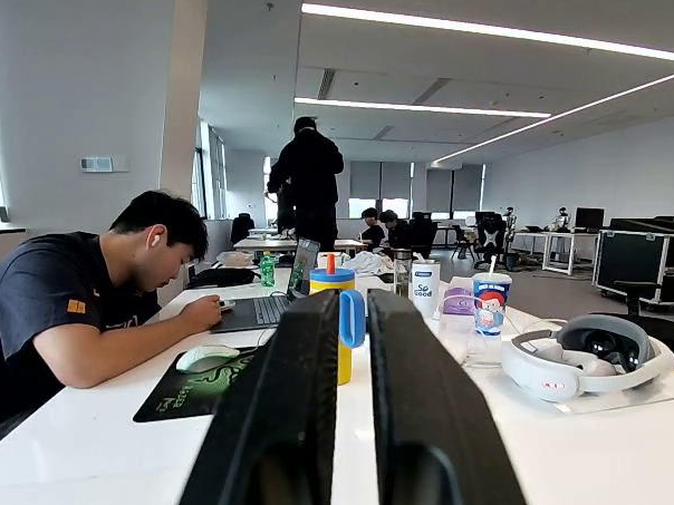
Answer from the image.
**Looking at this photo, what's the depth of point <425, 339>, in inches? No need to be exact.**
3

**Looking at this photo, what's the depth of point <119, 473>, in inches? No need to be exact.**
15

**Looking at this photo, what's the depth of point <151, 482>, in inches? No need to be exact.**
15

